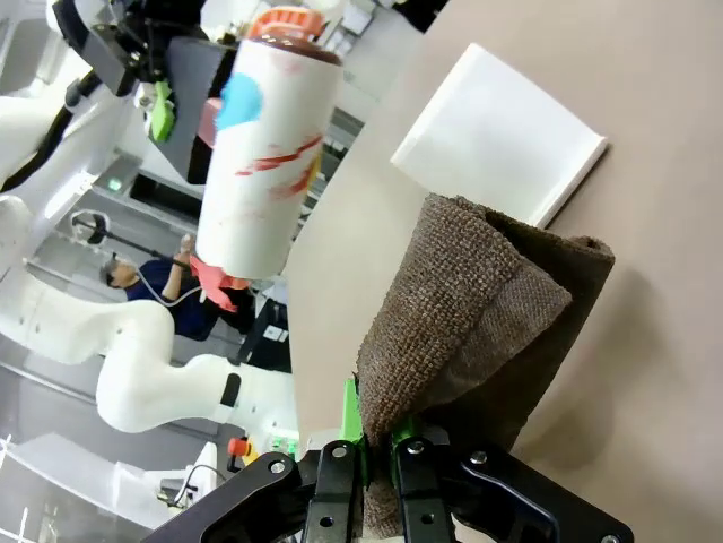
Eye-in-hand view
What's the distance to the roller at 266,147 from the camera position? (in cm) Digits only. 15.7
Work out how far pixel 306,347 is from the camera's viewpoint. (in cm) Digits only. 54.1
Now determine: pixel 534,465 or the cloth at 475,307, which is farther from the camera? pixel 534,465
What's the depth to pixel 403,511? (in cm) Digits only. 8.1
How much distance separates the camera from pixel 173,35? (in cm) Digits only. 24.7
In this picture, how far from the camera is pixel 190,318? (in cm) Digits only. 240.1
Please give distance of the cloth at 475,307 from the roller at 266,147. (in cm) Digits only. 10.4
